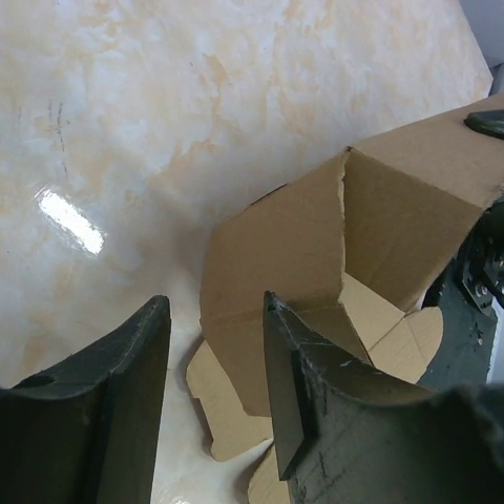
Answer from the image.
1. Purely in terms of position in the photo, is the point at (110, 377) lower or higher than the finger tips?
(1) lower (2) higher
1
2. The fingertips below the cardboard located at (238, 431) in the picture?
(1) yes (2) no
2
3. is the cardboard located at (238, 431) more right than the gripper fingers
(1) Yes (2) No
1
